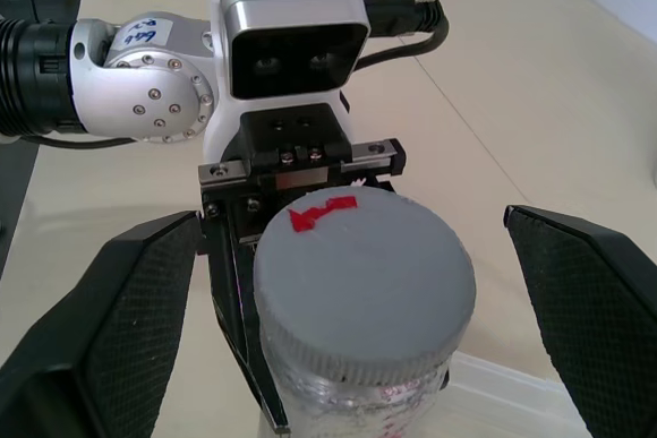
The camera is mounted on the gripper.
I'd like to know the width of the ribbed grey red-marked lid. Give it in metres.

0.043

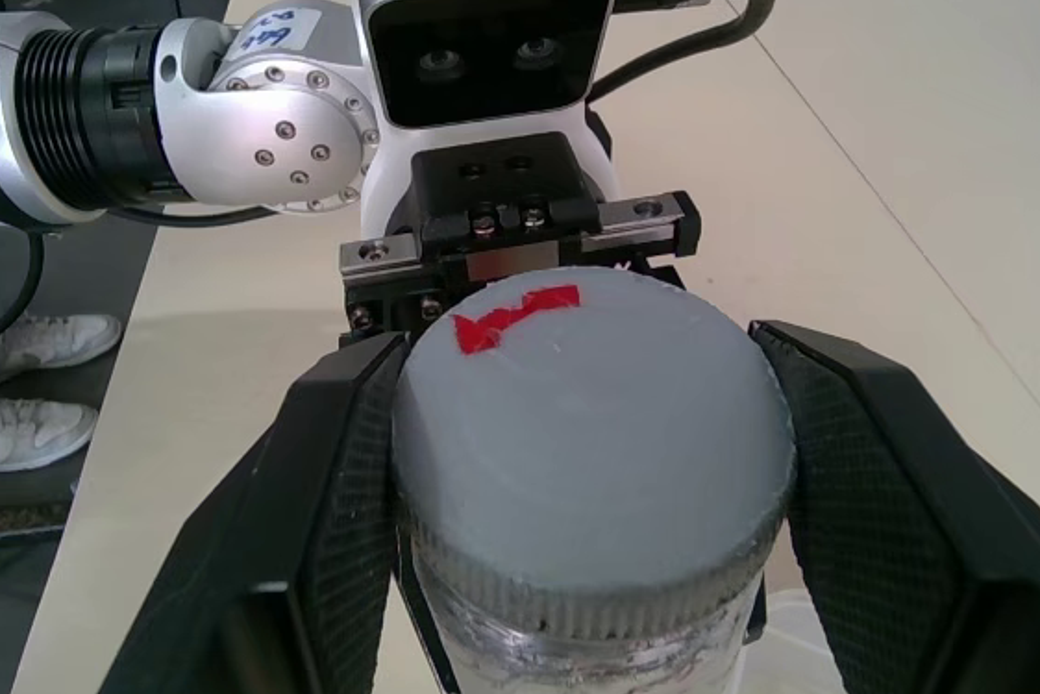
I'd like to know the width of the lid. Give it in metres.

0.046

